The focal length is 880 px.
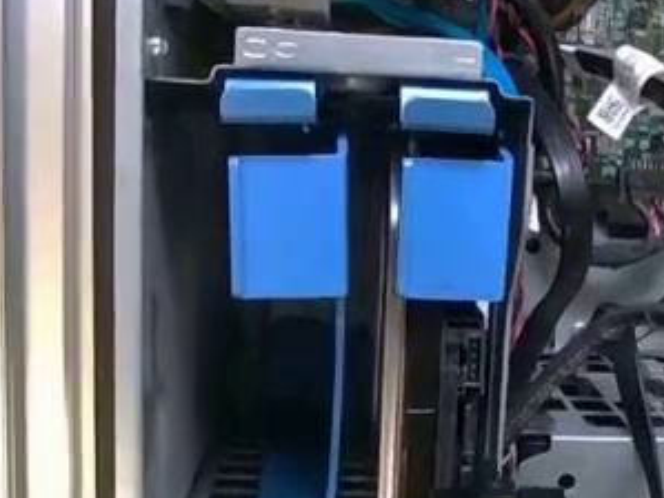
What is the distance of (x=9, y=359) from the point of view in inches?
12.74

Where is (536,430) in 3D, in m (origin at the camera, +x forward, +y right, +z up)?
(0.227, 0.054, -0.048)

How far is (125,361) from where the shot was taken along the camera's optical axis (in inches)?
5.97

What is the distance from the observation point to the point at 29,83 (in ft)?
1.021

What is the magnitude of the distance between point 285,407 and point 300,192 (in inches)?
6.30

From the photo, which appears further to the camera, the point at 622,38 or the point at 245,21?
the point at 622,38

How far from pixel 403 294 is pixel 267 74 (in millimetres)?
46

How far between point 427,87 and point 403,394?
0.059m

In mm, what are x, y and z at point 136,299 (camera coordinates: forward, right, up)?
(150, -32, -8)

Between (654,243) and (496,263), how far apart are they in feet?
0.479

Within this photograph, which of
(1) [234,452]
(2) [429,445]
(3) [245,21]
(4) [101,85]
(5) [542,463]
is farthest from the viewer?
(1) [234,452]

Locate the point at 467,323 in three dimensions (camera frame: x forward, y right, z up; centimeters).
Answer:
(16.7, 2.6, -1.4)

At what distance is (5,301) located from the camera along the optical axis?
32.1 cm

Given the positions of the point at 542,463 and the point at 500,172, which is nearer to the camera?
the point at 500,172

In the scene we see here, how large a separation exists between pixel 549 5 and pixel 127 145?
128mm

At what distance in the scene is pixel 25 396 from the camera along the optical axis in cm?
32.5

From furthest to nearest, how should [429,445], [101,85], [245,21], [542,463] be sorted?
[542,463] → [245,21] → [429,445] → [101,85]

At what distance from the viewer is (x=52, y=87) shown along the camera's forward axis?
31.2 cm

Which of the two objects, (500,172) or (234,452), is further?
(234,452)

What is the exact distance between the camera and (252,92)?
5.94 inches

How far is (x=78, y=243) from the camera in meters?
0.319

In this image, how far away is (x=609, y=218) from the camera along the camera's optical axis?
29.5 centimetres

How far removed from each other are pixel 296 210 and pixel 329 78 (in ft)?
0.079
